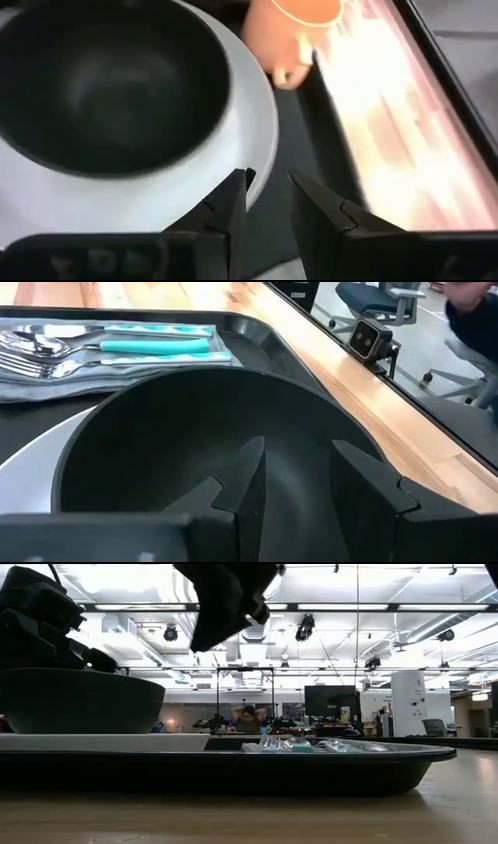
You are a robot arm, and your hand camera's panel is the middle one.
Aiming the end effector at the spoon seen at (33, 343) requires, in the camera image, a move up.
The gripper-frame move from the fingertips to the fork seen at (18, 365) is 7.7 inches left, 0.0 inches up and 4.7 inches forward.
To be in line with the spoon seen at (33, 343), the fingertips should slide 8.0 inches left.
